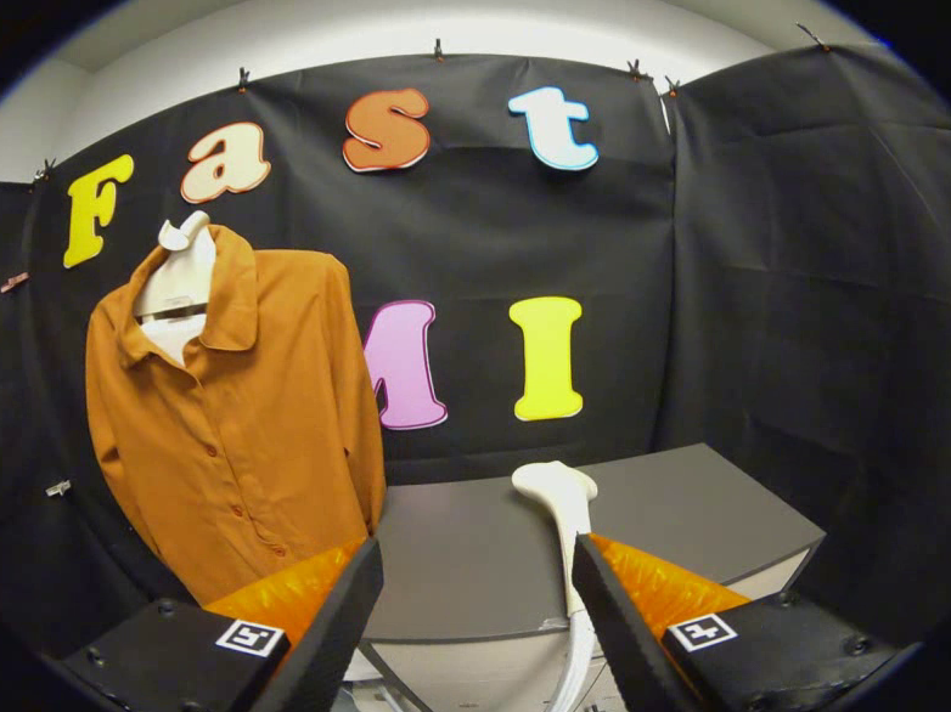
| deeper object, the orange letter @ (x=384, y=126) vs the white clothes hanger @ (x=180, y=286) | The orange letter. |
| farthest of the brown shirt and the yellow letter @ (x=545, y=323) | The yellow letter. |
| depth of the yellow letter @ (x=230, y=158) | 646 millimeters. |
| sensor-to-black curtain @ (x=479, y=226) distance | 815 millimeters. |
